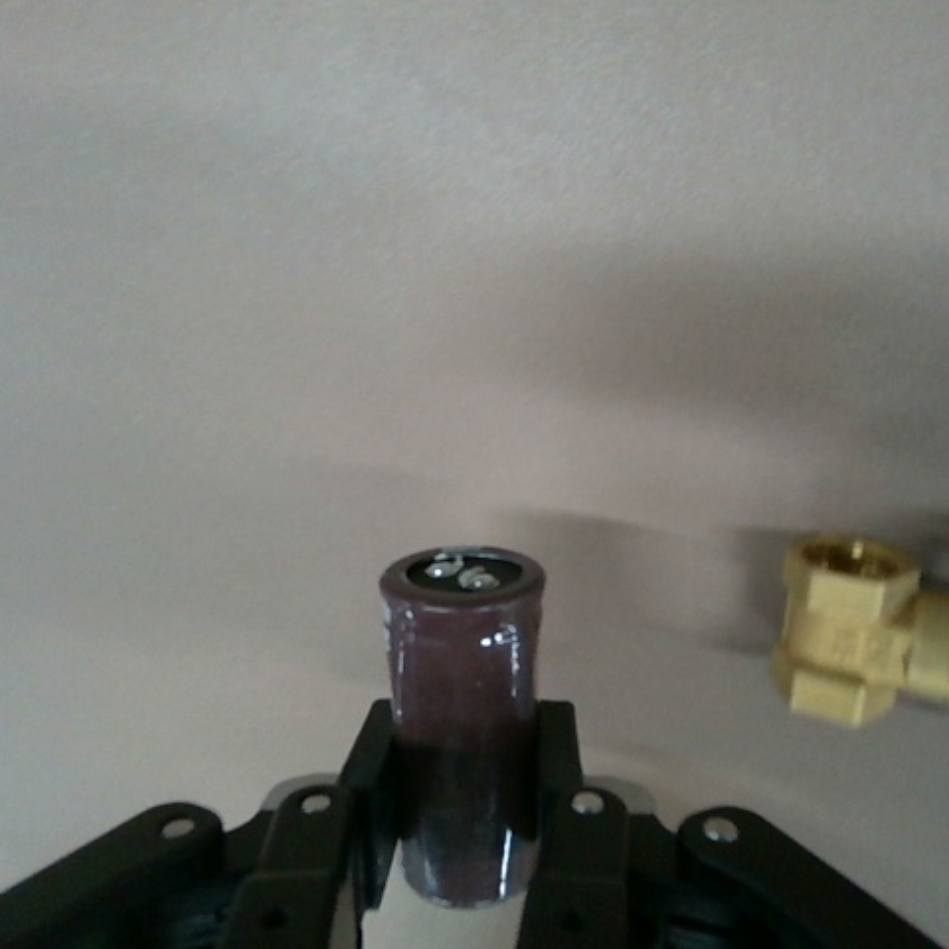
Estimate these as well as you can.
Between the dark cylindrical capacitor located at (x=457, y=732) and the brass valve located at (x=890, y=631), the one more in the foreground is the dark cylindrical capacitor.
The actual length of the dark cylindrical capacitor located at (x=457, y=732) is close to 6.6 centimetres.
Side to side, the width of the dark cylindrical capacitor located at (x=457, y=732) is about 2.5 centimetres.
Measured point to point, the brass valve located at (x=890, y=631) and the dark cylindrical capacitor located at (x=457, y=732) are 8.9 centimetres apart.
